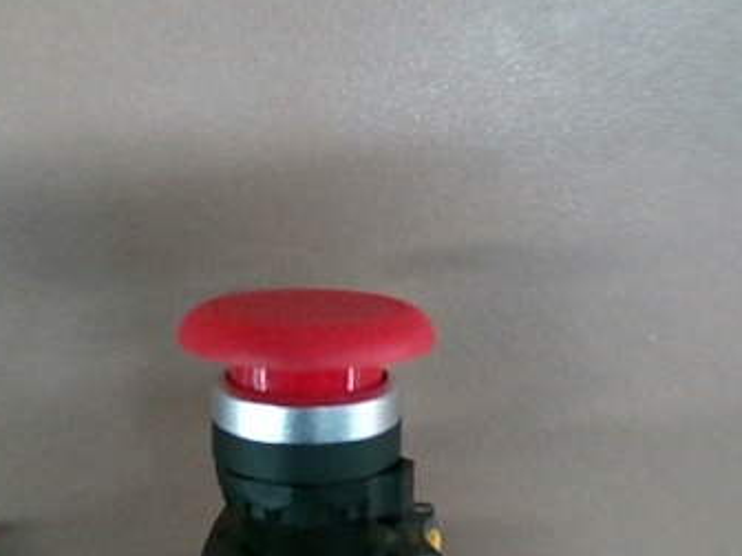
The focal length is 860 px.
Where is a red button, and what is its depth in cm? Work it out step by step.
Location: (303, 343)
Edges: (184, 347), (431, 347)
Span in pixels = 431 - 184 = 247 px
True span ≈ 4.0 cm
Depth = focal length · true span / span in pixels = 860 · 4.0 / 247 = 13.9 cm
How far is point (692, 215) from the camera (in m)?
0.18
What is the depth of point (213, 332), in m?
0.13
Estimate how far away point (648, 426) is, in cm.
18.9
